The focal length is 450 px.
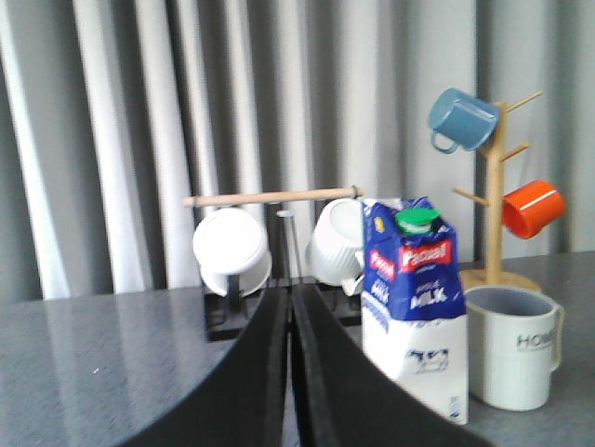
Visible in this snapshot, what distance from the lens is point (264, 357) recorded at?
8.0cm

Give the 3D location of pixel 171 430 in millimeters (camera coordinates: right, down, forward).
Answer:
(-17, 30, 60)

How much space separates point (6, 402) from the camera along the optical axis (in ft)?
1.51

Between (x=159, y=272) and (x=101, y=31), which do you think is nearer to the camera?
(x=101, y=31)

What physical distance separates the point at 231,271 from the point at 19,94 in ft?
1.35

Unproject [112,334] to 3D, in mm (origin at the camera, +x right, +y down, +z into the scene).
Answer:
(-241, 171, 598)

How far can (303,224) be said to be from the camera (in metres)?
0.72

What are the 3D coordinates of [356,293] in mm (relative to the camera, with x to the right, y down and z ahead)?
(74, 114, 575)

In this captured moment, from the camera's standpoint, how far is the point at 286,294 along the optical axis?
0.11 meters

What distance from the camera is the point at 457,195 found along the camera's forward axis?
804 mm

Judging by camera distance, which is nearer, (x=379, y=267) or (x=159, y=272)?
(x=379, y=267)

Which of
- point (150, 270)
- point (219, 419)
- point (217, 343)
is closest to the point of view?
point (219, 419)

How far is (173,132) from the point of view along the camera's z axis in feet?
2.25

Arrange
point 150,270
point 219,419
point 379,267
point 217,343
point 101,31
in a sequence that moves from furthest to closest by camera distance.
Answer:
1. point 150,270
2. point 101,31
3. point 217,343
4. point 379,267
5. point 219,419

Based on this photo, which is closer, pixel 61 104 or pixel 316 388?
pixel 316 388

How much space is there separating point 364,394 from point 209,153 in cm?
65.5

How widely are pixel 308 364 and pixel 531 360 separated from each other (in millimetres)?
402

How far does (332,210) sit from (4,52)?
0.51m

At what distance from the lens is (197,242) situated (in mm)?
526

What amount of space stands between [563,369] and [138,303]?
1.842 ft

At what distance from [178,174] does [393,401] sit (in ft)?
2.19

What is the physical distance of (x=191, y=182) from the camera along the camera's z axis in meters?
0.72

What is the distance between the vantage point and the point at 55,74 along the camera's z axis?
671mm
